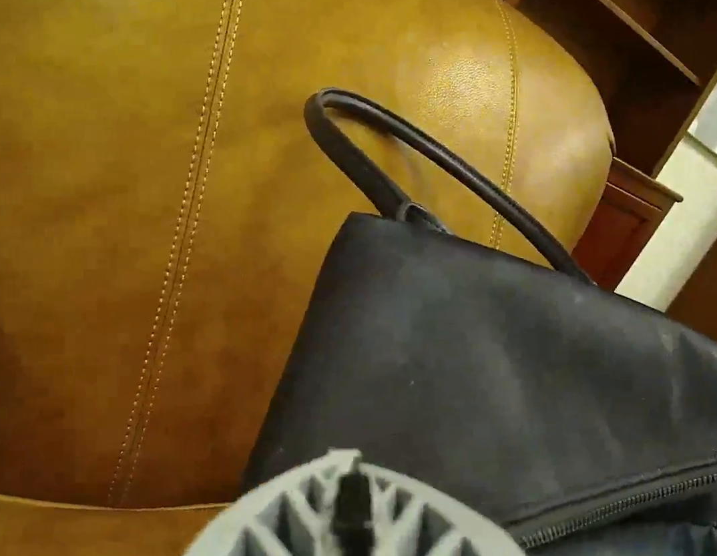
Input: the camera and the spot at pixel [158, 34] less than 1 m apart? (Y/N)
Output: Y
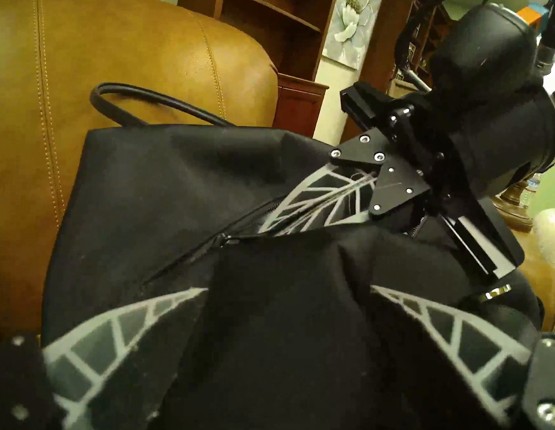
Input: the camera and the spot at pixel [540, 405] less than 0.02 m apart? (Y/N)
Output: N
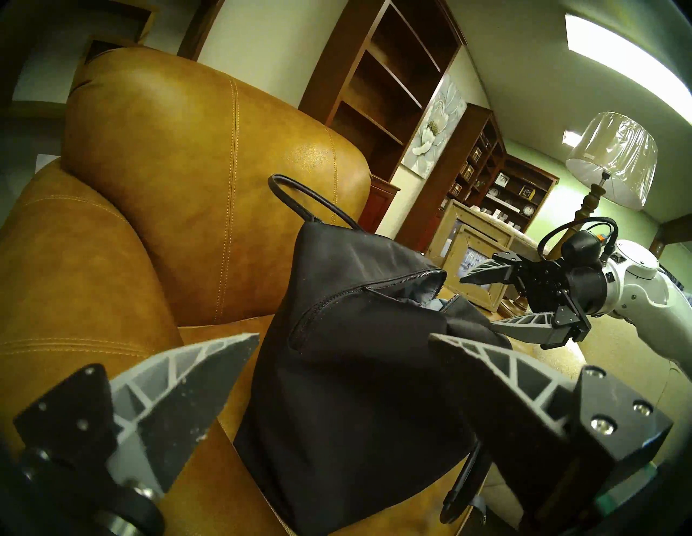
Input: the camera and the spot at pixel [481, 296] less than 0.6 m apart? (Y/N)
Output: N
